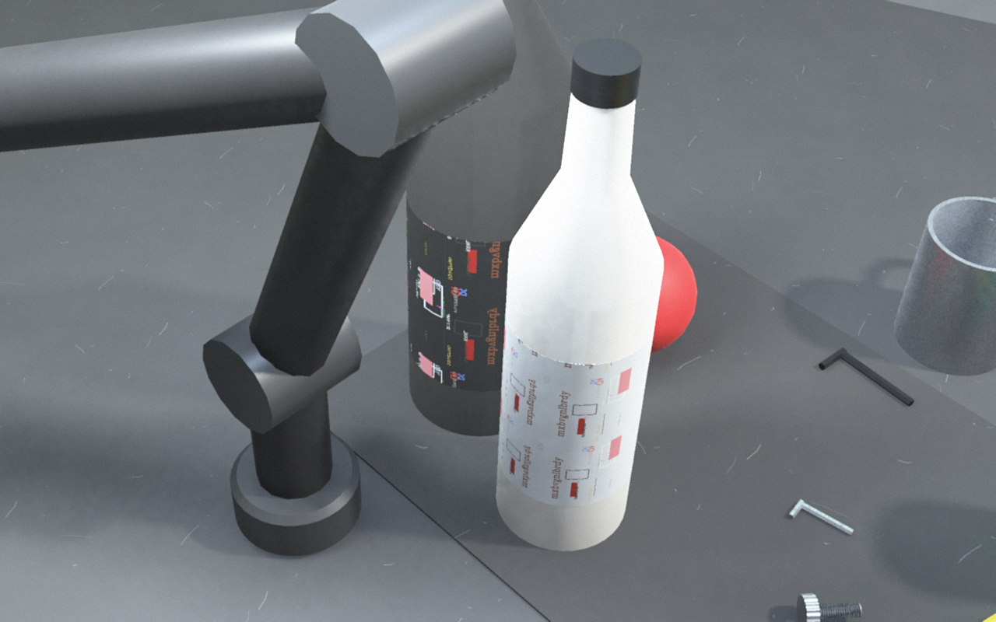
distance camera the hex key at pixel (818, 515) 77 centimeters.
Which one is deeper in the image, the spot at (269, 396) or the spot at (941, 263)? The spot at (941, 263).
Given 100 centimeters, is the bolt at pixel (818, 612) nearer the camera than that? Yes.
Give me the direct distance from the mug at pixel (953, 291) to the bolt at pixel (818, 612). 24 centimeters.
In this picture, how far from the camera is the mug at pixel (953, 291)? 83 centimeters.
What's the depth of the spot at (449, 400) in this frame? 80 centimeters.
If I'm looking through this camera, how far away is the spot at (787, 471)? 80 centimeters.
